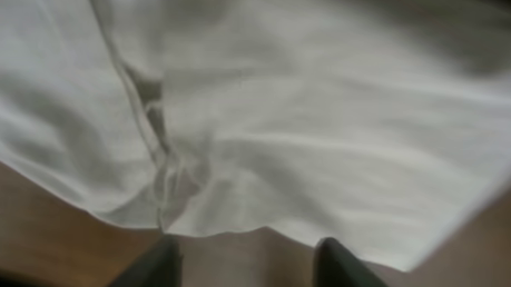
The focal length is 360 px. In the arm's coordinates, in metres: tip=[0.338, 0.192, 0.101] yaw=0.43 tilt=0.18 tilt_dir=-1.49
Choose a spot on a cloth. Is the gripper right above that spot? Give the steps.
Cloth: at (228, 80)
Spot straight below the gripper: (258, 102)
Error right in the picture ≈ -0.012 m
Error up in the picture ≈ 0.012 m
Picture right, in the arm's axes = (cos(yaw), sin(yaw)) = (cos(0.43), sin(0.43)) = (0.909, 0.417)
Picture up, in the arm's axes = (-sin(yaw), cos(yaw)) = (-0.417, 0.909)
Move = error right × picture right + error up × picture up = -0.012 × (0.909, 0.417) + 0.012 × (-0.417, 0.909) = (-0.016, 0.006) m
Goal = tip + move = (0.338, 0.192) + (-0.016, 0.006) = (0.322, 0.198) m
Length of the move = √((-0.016)² + 0.006²) = 0.017 m
Lined up (within 0.02 m)? 0.017 < 0.02, so yes
